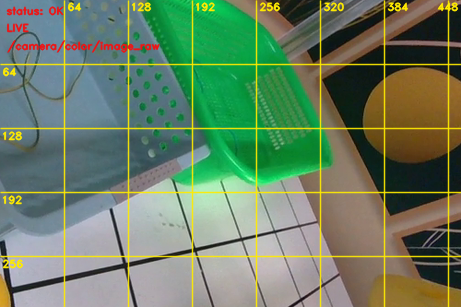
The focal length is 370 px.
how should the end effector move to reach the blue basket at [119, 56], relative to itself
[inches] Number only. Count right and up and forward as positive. (-2.5, 0.1, 11.7)
